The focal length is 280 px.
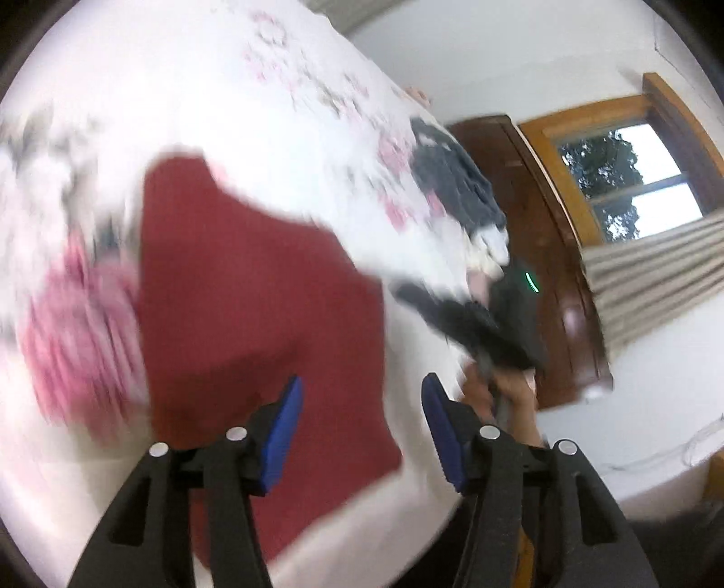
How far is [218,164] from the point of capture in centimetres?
25.1

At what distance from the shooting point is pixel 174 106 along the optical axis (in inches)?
8.31

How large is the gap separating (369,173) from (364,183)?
5.6 centimetres

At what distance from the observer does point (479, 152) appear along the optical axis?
1.373 meters

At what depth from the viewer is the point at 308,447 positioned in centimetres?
23.3

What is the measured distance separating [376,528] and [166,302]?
33.4 cm

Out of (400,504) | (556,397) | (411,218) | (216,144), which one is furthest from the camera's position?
(556,397)

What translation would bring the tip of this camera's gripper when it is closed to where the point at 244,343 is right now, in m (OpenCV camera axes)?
(-0.095, -0.006, 0.080)

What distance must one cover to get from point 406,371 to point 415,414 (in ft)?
0.230

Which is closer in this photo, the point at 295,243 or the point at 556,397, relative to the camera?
the point at 295,243

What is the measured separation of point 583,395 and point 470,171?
1.158 m

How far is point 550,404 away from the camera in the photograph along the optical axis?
3.326 feet

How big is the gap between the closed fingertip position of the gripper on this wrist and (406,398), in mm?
291

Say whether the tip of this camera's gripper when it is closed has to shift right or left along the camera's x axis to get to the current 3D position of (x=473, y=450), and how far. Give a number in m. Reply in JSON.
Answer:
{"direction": "right", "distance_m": 0.034}

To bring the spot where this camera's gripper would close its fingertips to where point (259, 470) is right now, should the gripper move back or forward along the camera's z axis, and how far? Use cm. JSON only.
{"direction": "back", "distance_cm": 6.7}

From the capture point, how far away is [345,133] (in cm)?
54.8

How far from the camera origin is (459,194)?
2.932 ft

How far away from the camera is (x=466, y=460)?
6.7 centimetres

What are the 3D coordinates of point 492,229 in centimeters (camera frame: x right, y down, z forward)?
(57.7, -34.0, 109.1)

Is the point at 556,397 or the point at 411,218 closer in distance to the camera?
the point at 411,218

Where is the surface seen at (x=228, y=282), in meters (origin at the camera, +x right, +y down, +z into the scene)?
(-0.113, -0.021, 0.215)

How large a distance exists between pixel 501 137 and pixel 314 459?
1860 millimetres

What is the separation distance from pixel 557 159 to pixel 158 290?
189.5cm

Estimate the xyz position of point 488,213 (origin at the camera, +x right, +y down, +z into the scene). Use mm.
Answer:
(545, -403, 1053)

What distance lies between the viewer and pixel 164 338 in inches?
6.28

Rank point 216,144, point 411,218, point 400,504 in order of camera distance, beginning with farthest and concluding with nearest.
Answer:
point 411,218 > point 400,504 > point 216,144
